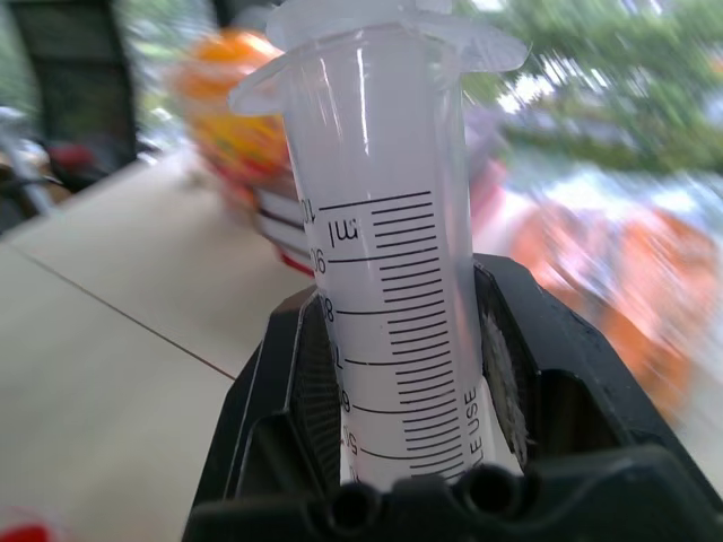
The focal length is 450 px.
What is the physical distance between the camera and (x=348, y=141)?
0.078 metres

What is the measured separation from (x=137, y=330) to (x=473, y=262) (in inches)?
16.21

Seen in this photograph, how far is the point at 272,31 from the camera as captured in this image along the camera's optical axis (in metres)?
0.079

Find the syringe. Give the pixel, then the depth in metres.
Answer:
[385, 259], 0.079 metres

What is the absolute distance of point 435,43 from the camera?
0.251ft

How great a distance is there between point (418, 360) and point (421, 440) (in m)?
0.017

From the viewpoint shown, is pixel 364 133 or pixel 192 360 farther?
pixel 192 360

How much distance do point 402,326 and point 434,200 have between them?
24mm

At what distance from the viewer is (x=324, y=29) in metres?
0.075

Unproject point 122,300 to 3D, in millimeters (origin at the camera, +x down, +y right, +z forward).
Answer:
(31, -238, 454)

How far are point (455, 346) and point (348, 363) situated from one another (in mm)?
21

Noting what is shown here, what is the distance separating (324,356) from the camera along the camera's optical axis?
0.086m

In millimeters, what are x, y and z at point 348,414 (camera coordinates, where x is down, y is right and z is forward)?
(30, -1, 91)

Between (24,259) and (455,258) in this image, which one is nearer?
(455,258)

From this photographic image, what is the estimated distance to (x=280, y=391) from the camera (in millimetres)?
64

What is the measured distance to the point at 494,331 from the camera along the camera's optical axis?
78 mm

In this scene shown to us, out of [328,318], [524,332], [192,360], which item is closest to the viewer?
[524,332]

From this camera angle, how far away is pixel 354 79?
7.6 centimetres
